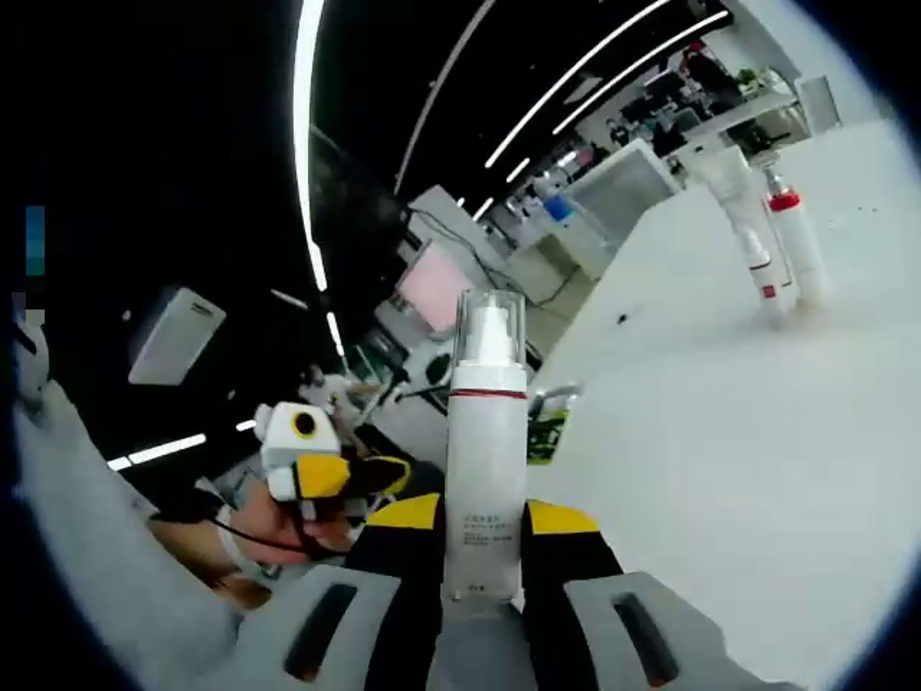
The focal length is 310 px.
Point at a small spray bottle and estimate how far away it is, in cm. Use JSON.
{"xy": [487, 406], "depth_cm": 10.3}
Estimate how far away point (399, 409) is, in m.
1.77
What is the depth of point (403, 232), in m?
0.62
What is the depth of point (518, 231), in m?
3.33
